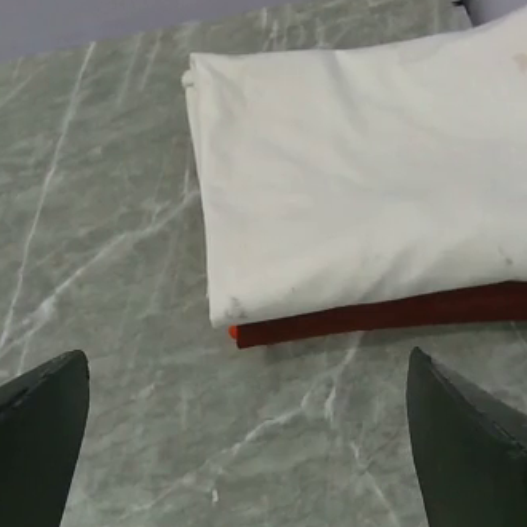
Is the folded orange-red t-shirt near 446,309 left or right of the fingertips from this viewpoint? Right.
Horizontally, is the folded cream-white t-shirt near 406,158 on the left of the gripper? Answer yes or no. No.
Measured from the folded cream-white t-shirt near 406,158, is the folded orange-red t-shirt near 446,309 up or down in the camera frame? Down.
